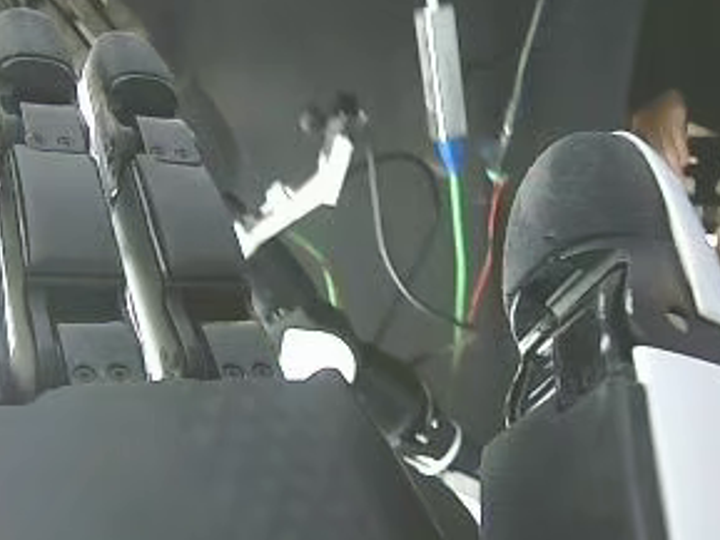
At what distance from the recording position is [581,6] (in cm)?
88.0

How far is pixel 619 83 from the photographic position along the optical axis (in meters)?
0.953

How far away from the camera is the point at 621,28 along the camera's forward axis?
3.026ft

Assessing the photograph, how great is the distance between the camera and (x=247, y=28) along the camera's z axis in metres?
0.648

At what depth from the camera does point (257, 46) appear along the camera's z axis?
2.161 feet

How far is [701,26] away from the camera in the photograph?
1.258 meters

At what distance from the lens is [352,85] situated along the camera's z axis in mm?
722
